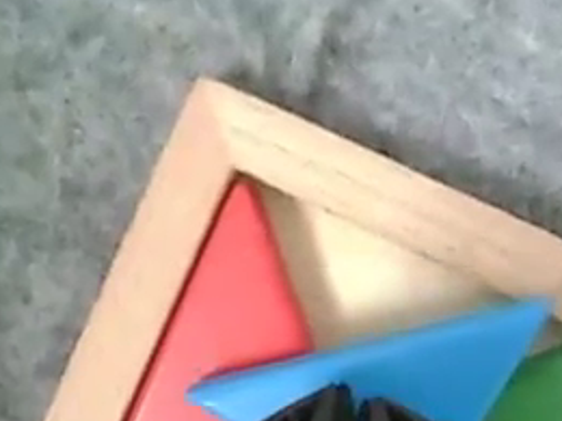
Judging from the image, how far is the light blue triangle located at column 413, row 361 from the point at column 85, row 350 in centimetres? Leave out the unit.
4.6
How far away does the light blue triangle located at column 413, row 361 sit from the point where this was shot in centimetres? Leave out the unit.
12.2
What's the depth of the point at column 130, row 417 in this frame in centimetres? Leave out the unit.
13.8
How much distance separates the camera from the point at column 409, row 277 in centimetres? Leave out the unit.
13.7
